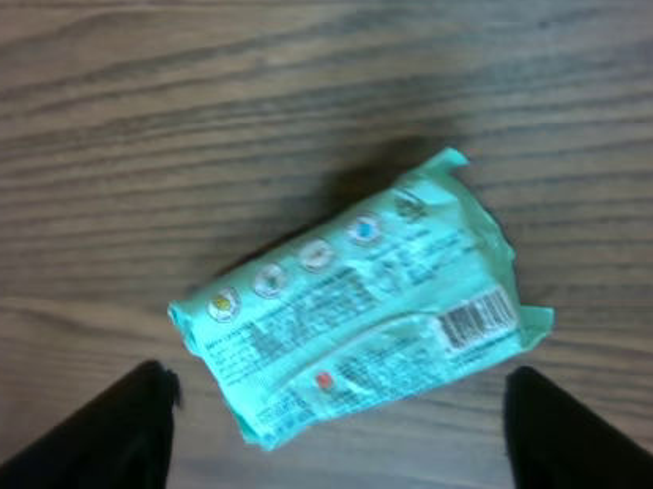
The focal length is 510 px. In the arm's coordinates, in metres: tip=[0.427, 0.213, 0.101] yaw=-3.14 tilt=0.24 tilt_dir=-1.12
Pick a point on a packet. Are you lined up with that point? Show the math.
Packet: pixel (373, 313)
Going straight down, the gripper lands at: (378, 253)
Offset right in the image ~ -0.001 m
Offset up in the image ~ -0.022 m
Image right, in the arm's axes = (cos(yaw), sin(yaw)) = (cos(-3.14), sin(-3.14)) = (-1.000, -0.002)
Image up, in the arm's axes = (-sin(yaw), cos(yaw)) = (0.002, -1.000)
Move = offset right * image right + offset up * image up = -0.001 * (-1.000, -0.002) + (-0.022) * (0.002, -1.000) = (0.001, 0.022) m
Target = tip + move = (0.427, 0.213) + (0.001, 0.022) = (0.428, 0.235) m
Distance to move = sqrt(0.001**2 + 0.022**2) = 0.022 m
Lined up (within 0.02 m)? 0.022 >= 0.02, so no
